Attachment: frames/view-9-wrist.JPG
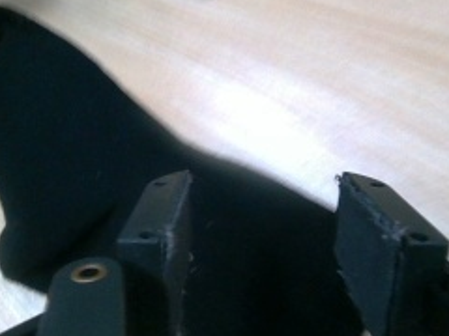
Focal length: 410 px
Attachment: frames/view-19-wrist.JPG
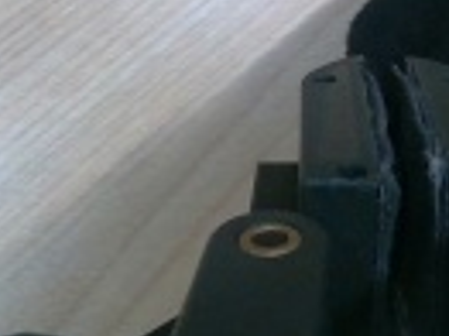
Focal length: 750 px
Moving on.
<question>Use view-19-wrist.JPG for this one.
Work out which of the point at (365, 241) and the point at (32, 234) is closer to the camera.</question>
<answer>the point at (365, 241)</answer>
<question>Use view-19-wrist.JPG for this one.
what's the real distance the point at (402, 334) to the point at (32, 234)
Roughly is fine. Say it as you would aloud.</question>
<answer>seven centimetres</answer>
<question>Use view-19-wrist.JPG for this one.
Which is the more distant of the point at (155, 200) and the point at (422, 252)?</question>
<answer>the point at (155, 200)</answer>
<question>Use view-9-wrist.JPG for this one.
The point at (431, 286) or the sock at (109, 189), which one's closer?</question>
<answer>the point at (431, 286)</answer>
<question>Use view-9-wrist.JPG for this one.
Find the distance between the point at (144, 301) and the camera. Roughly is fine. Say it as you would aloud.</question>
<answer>seven centimetres</answer>
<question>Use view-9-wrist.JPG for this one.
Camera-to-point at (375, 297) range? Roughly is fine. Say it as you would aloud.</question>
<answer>eight centimetres</answer>
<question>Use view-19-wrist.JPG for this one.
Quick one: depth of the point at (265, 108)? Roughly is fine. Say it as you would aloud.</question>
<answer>fourteen centimetres</answer>
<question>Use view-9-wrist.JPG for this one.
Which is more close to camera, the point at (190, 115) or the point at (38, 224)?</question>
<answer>the point at (38, 224)</answer>
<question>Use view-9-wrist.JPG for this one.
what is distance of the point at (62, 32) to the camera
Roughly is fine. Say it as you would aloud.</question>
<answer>twenty-five centimetres</answer>
